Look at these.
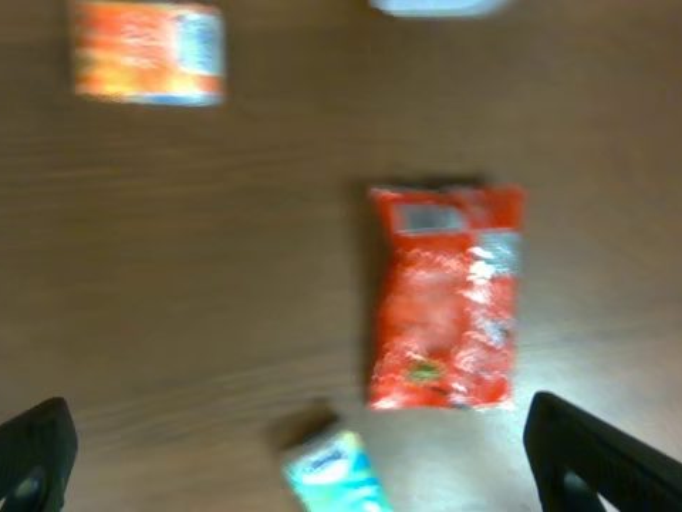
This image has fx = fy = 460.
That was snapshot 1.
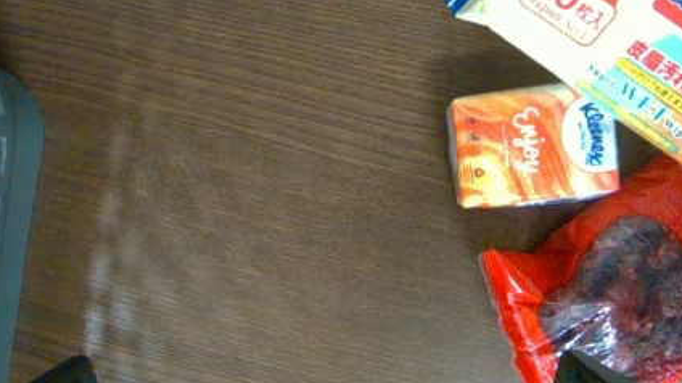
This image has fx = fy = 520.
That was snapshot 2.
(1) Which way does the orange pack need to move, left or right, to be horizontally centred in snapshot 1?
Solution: Right
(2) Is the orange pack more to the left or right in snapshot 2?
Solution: Right
